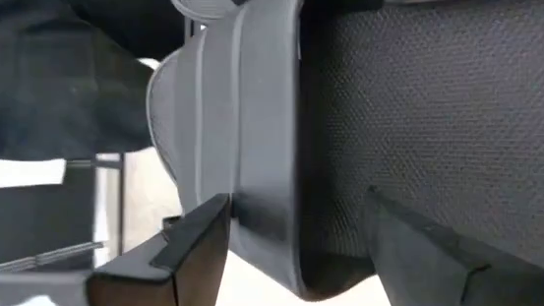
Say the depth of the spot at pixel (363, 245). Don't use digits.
twelve centimetres
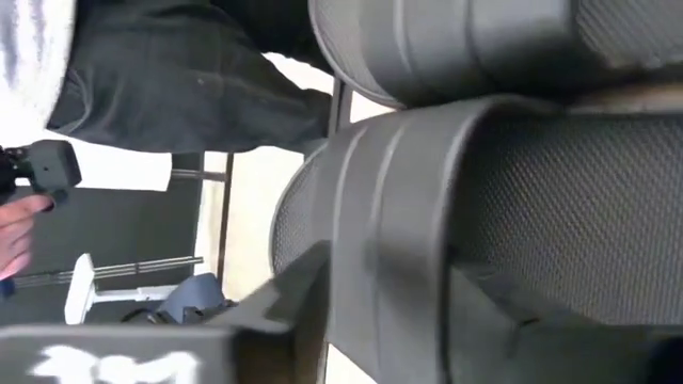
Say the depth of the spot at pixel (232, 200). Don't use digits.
one hundred ninety-five centimetres
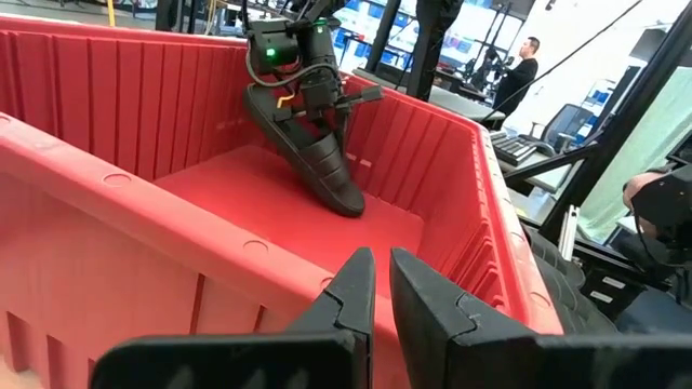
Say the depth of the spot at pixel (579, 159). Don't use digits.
seventy-one centimetres
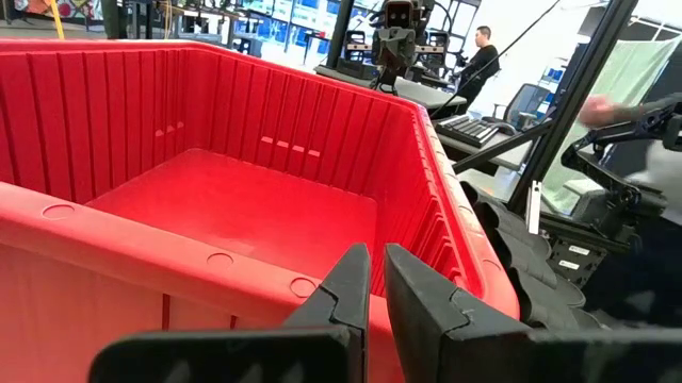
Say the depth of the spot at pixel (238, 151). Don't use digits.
fifty-five centimetres
